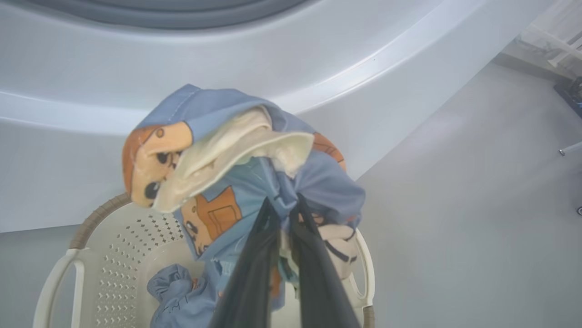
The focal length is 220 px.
Q1. Give the depth of the white washing machine @ (318,68) relative to the camera.
A1. 18.9cm

Q2. depth of pixel (79,270)
A2. 20.0cm

Q3. Estimate the distance that separates the white washing machine @ (318,68) and the basket @ (117,255).
A3. 28.8cm

